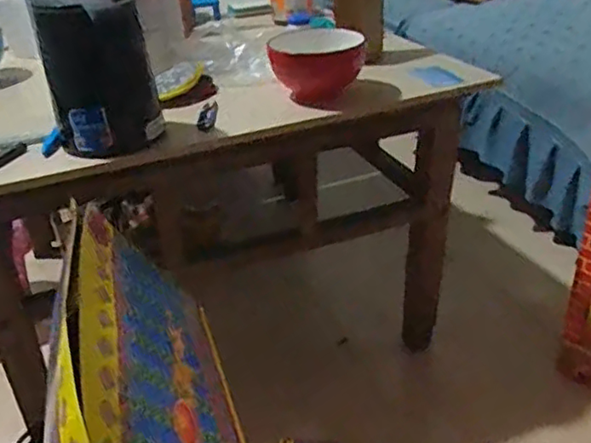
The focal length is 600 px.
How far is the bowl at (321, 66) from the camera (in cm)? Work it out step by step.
Edge pixels: (267, 55), (364, 55)
True span ≈ 13.7 cm
Span in the image = 364 - 267 = 97 px
Distance from the camera = focal length * true span / span in the image = 600 * 13.7 / 97 = 84.7 cm
